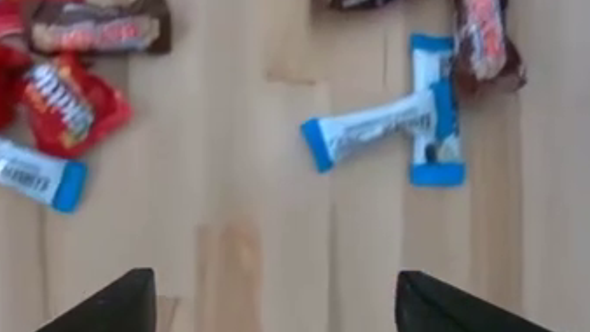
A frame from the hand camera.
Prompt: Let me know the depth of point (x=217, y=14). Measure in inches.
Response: 14.6 inches.

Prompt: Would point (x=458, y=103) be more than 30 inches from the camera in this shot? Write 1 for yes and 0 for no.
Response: 0

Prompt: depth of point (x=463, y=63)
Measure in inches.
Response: 14.2 inches.

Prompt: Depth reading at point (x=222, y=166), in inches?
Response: 14.5 inches.

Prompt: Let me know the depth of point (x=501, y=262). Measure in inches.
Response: 15.0 inches.

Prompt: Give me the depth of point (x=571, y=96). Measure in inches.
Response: 15.3 inches.

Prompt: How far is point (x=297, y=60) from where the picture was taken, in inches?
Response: 14.7 inches.

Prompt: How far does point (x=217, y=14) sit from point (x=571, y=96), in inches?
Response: 9.2 inches.

